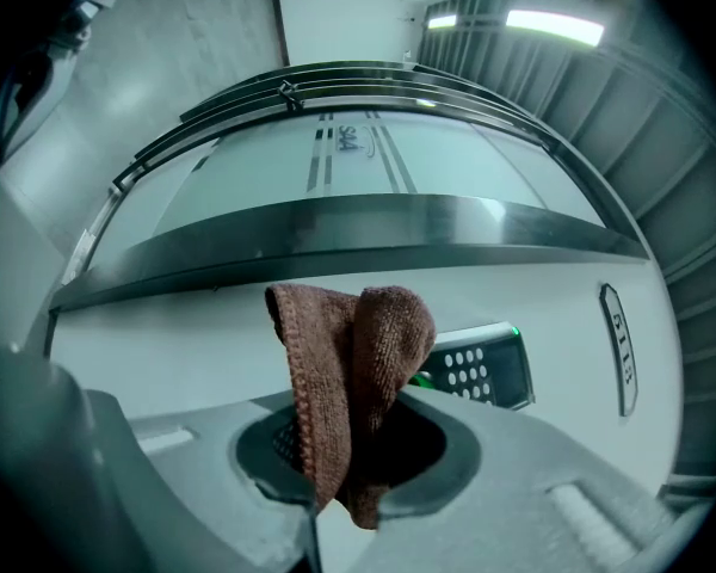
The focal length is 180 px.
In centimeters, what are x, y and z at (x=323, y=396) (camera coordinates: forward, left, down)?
(6.3, 1.3, 4.3)

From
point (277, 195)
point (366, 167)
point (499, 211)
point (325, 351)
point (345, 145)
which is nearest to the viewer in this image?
point (325, 351)

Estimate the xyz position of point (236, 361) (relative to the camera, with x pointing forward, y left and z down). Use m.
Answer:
(0.152, 0.120, 0.074)

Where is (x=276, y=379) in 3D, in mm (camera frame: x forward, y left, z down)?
(148, 76, 86)

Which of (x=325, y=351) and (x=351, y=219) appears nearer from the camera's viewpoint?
(x=325, y=351)

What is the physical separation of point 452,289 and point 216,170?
2.214 feet

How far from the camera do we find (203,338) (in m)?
0.158

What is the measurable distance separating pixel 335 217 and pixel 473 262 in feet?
0.550

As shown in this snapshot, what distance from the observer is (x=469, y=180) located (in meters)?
0.363

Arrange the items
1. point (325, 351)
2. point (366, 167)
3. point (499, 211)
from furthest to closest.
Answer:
point (366, 167) > point (499, 211) > point (325, 351)

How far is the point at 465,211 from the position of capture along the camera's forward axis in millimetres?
192

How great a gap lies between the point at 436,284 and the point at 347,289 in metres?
0.098

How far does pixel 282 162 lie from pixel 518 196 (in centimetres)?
62.7

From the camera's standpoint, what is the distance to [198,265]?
0.504ft

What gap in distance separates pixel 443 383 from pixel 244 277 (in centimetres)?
21.2

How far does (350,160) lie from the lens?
0.384 metres

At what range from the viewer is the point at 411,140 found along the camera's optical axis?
1.463ft

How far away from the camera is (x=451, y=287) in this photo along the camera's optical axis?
0.629ft

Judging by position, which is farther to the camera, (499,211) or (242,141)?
(242,141)

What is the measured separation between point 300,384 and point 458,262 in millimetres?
203

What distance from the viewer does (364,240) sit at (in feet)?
0.546

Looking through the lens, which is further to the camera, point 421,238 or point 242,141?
point 242,141

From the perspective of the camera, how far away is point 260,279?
18.4 centimetres
